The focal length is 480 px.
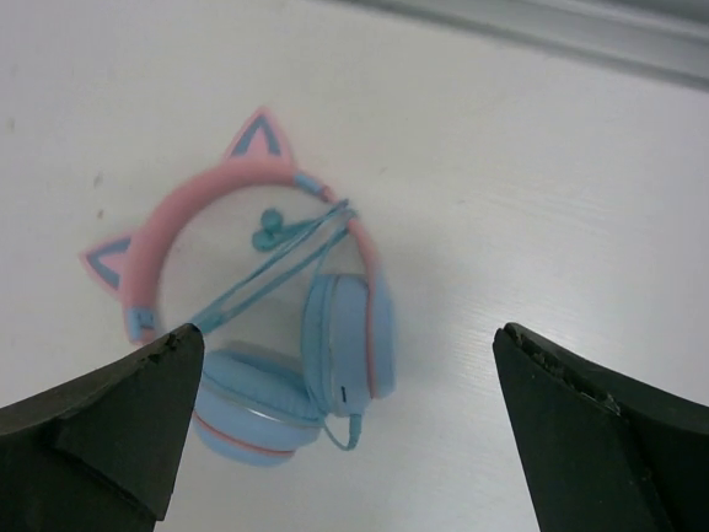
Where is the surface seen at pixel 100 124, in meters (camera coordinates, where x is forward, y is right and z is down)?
(0.377, -0.200, -0.111)

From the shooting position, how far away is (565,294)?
33.5 centimetres

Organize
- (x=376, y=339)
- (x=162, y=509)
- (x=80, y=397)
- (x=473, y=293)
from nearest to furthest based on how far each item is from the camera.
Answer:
(x=80, y=397), (x=162, y=509), (x=376, y=339), (x=473, y=293)

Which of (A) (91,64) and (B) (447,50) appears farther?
(A) (91,64)

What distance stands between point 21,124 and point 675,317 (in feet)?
1.667

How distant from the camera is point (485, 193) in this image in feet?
1.128

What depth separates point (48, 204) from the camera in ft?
1.239

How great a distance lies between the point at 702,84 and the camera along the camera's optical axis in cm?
33.9

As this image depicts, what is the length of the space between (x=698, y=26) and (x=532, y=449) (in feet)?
1.243

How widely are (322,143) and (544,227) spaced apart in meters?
0.170

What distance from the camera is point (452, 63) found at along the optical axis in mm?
352

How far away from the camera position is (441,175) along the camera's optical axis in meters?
0.348

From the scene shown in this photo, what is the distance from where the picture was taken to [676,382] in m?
0.325

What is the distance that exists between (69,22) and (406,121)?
28.4 cm

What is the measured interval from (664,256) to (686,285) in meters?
0.024

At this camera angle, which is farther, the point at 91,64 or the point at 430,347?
the point at 91,64

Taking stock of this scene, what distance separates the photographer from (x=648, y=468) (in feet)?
0.242

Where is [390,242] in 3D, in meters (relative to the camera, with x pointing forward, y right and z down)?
(0.350, 0.025, -0.017)

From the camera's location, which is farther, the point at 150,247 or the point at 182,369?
the point at 150,247

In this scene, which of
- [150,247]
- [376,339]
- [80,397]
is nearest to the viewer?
[80,397]

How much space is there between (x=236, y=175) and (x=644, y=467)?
13.10 inches

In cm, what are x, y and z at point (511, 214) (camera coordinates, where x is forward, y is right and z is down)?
(34.1, 11.0, -3.6)

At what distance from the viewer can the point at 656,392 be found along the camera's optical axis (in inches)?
3.49
